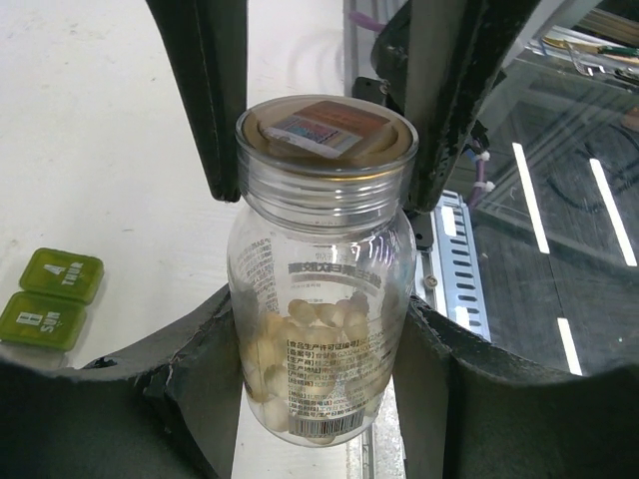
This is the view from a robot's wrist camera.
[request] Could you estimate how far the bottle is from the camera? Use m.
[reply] 0.083 metres.
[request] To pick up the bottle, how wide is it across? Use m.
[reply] It's about 0.048 metres across.
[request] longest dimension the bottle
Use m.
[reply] Roughly 0.101 metres.
